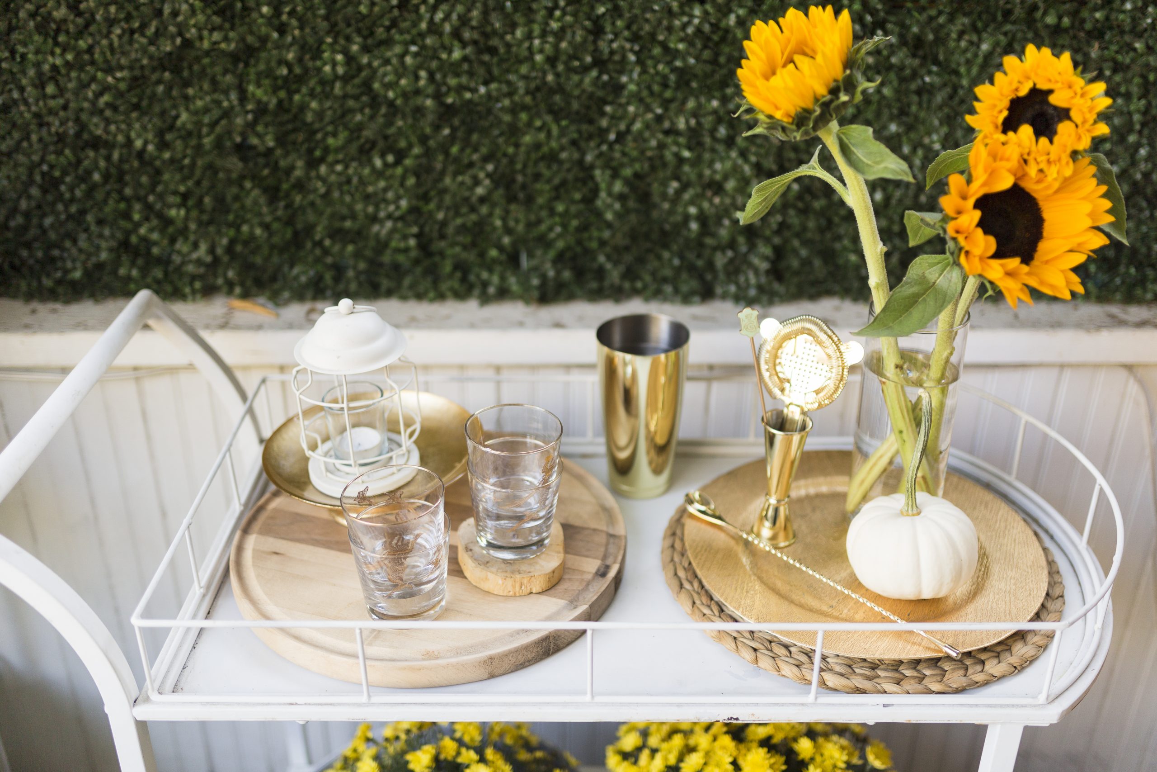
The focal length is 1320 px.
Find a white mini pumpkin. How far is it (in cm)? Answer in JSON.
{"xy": [912, 537], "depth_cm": 108.9}
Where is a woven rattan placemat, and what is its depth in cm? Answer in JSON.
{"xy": [853, 665], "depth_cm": 106.9}
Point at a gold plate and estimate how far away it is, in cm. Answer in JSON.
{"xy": [826, 555], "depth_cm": 119.2}
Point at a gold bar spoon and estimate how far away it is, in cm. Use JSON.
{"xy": [713, 516], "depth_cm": 122.7}
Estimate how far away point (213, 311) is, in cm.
151.8
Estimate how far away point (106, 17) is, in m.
1.395
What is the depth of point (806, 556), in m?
1.190
